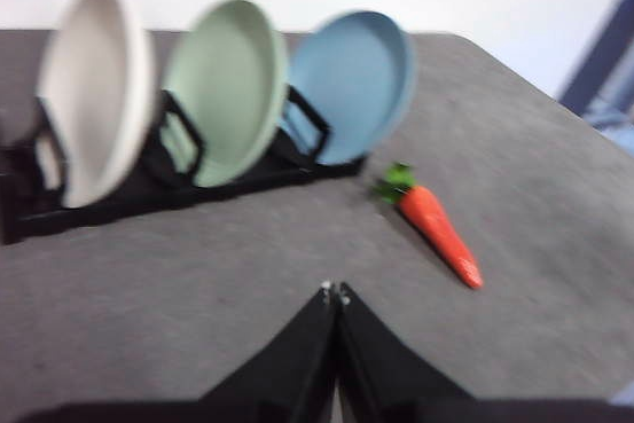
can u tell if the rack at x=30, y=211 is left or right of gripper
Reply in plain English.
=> The rack at x=30, y=211? left.
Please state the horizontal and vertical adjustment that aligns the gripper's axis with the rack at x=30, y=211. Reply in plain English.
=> It's 26.9 centimeters to the left and 10.3 centimeters down in the gripper's frame.
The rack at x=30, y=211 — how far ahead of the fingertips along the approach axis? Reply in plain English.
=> It's 31.3 centimeters.
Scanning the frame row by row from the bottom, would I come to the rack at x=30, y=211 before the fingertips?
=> No.
